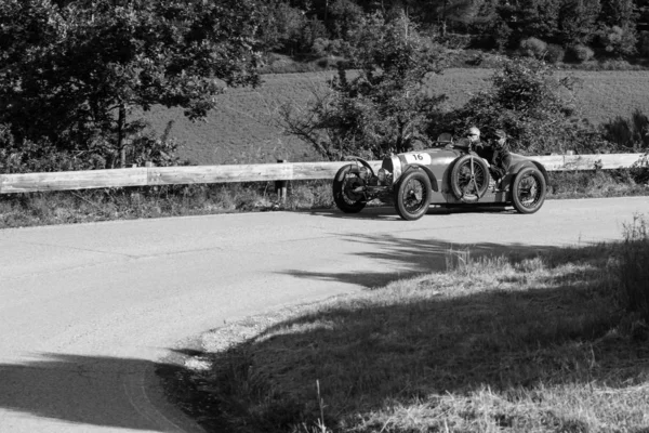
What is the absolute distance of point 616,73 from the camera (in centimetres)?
5888

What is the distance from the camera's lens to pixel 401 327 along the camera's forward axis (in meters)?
8.58

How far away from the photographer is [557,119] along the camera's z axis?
77.7 ft

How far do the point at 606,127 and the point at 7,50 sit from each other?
3069 cm

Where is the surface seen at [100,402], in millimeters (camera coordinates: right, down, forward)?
(-1581, 1307, 7379)

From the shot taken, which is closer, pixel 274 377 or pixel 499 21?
pixel 274 377

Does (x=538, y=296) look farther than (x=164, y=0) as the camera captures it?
No

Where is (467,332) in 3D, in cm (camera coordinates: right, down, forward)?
(112, 90, 815)

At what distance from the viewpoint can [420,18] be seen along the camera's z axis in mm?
48625

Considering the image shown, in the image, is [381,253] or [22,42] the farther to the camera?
[22,42]

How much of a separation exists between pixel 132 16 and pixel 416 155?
5.90 meters

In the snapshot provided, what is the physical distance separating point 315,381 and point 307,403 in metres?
0.41

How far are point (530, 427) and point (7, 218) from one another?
11.5m

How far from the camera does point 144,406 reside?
7375mm

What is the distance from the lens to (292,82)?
2108 inches

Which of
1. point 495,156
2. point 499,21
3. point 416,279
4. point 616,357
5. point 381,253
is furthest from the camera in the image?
point 499,21

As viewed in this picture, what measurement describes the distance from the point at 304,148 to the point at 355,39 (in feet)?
33.5

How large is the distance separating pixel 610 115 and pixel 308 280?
43383 millimetres

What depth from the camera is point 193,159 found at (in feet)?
109

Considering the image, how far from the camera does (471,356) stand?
7.45m

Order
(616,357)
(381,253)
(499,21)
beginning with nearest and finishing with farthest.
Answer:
1. (616,357)
2. (381,253)
3. (499,21)

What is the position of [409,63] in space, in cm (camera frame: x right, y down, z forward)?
(189, -341, 2333)

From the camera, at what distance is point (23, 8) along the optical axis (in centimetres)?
1948
